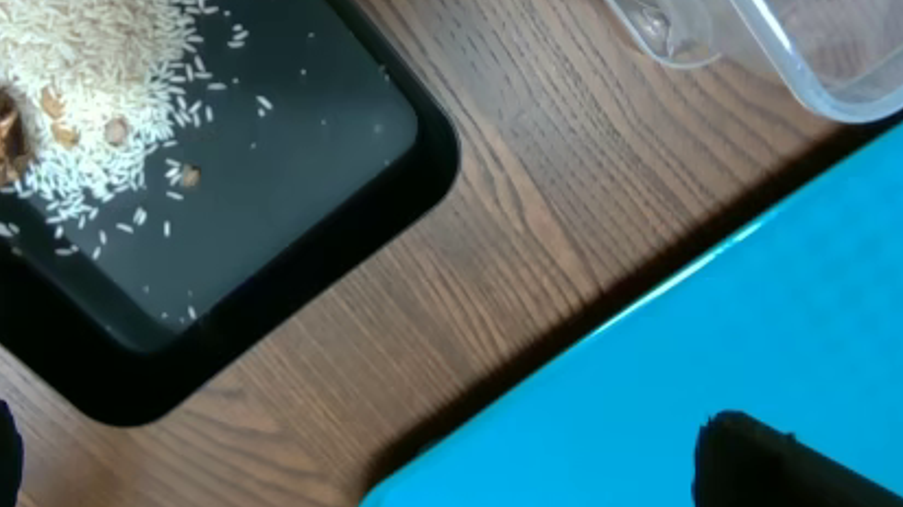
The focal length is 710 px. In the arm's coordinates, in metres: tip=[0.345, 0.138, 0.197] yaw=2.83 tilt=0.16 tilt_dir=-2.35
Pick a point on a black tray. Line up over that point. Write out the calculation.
Black tray: pixel (326, 173)
Going straight down, the gripper lands at: (325, 117)
Error right in the image ≈ 0.000 m
Error up in the image ≈ -0.024 m
Image right, in the arm's axes = (cos(yaw), sin(yaw)) = (cos(2.83), sin(2.83)) = (-0.952, 0.307)
Image up, in the arm's axes = (-sin(yaw), cos(yaw)) = (-0.307, -0.952)
Move = error right · image right + error up · image up = 0.000 · (-0.952, 0.307) + (-0.024) · (-0.307, -0.952) = (0.007, 0.023) m
Target = tip + move = (0.345, 0.138) + (0.007, 0.023) = (0.352, 0.161) m
Length of the move = √(0.007² + 0.023²) = 0.024 m
Lined up before moving (within 0.02 m)? 0.024 ≥ 0.02, so no
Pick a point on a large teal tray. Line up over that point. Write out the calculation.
Large teal tray: pixel (855, 324)
Going straight down, the gripper lands at: (325, 117)
Error right in the image ≈ 0.250 m
Error up in the image ≈ -0.101 m
Image right, in the arm's axes = (cos(yaw), sin(yaw)) = (cos(2.83), sin(2.83)) = (-0.952, 0.307)
Image up, in the arm's axes = (-sin(yaw), cos(yaw)) = (-0.307, -0.952)
Move = error right · image right + error up · image up = 0.250 · (-0.952, 0.307) + (-0.101) · (-0.307, -0.952) = (-0.207, 0.173) m
Target = tip + move = (0.345, 0.138) + (-0.207, 0.173) = (0.138, 0.311) m
Length of the move = √((-0.207)² + 0.173²) = 0.270 m
Lined up before moving (within 0.02 m)? 0.270 ≥ 0.02, so no
